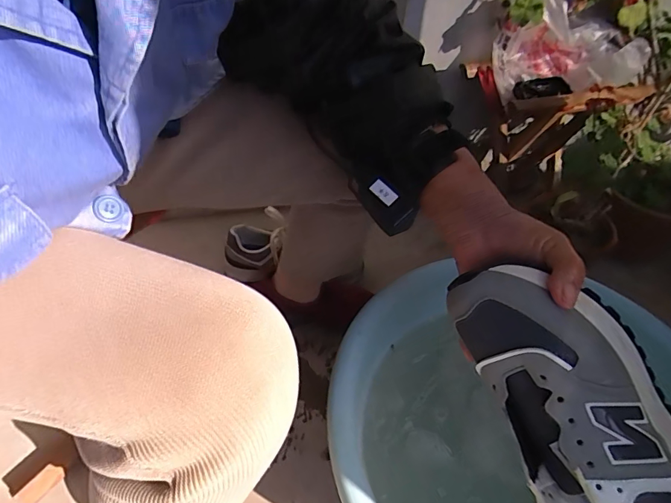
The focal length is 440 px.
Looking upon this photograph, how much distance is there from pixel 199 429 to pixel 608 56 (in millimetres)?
892

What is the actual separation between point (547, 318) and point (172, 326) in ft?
0.777

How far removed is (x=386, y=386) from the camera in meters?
0.528

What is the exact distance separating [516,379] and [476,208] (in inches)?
5.34

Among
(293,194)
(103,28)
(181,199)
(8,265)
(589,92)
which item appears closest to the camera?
(103,28)

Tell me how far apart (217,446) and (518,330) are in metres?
0.203

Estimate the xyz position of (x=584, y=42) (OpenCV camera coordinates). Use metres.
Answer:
(0.479, -0.402, 0.811)

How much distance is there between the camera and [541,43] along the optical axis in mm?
811

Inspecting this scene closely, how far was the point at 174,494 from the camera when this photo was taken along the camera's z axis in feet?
0.758

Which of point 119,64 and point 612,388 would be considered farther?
point 612,388

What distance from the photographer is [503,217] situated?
0.337 meters

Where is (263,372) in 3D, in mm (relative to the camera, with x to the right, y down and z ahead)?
(-38, 64, 234)

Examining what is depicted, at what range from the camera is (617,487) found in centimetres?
28.4

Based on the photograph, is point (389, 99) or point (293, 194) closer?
point (389, 99)

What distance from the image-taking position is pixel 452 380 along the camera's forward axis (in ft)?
1.783

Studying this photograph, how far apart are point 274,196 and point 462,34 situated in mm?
583

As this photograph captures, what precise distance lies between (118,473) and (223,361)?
0.084 metres

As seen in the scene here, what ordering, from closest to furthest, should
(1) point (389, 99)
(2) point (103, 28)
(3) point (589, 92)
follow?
(2) point (103, 28)
(1) point (389, 99)
(3) point (589, 92)

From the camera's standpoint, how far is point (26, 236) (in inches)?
8.66

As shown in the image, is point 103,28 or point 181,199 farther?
point 181,199

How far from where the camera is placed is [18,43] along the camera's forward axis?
190mm

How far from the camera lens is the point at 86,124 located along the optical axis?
0.781 ft

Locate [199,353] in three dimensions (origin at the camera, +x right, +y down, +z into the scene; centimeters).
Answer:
(-6.8, 5.1, 22.4)
